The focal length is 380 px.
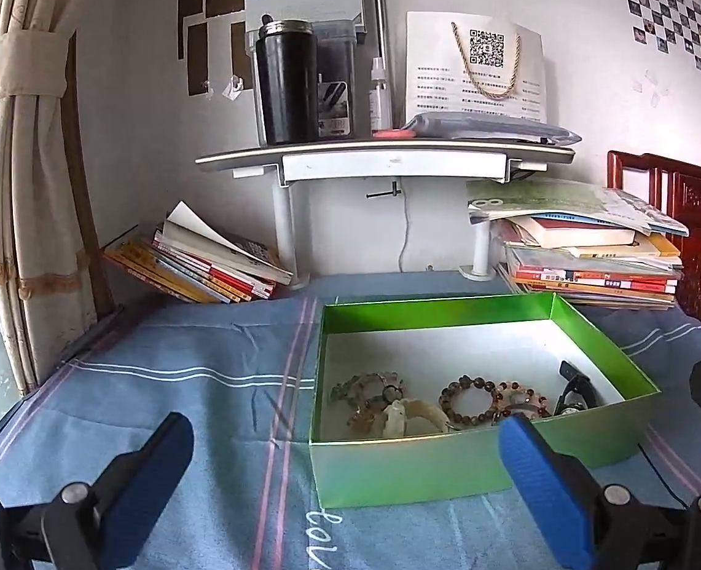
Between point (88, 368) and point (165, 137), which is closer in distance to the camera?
point (88, 368)

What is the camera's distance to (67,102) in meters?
0.394

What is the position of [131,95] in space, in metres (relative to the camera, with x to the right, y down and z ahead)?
(-0.431, -0.384, 0.592)

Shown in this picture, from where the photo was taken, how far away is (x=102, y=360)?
443 millimetres

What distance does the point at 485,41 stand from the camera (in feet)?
1.512

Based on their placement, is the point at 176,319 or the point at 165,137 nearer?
the point at 176,319

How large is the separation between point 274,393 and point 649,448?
384 mm

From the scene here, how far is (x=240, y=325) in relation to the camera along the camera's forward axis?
52.4cm

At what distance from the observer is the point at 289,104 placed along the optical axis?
15.85 inches

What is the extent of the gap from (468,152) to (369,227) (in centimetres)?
34.2

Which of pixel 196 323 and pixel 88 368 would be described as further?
pixel 196 323

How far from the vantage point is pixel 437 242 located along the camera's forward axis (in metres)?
0.716

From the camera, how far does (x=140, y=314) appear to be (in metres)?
0.575

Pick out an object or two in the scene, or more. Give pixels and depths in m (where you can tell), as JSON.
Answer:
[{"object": "black watch", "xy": [575, 391], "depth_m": 0.335}, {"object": "brown bead bracelet", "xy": [468, 400]}, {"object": "whitish bangle", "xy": [416, 412]}, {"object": "blue cloth", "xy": [198, 403], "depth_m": 0.357}, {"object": "green box", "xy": [407, 474], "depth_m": 0.226}, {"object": "reddish bead bracelet", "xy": [520, 397]}]

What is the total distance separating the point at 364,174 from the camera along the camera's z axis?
391mm

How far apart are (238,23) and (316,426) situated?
26.87 inches

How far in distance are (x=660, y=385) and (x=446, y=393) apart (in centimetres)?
27.0

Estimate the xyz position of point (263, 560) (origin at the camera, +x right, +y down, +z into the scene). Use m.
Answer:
(-0.058, 0.182, 0.198)
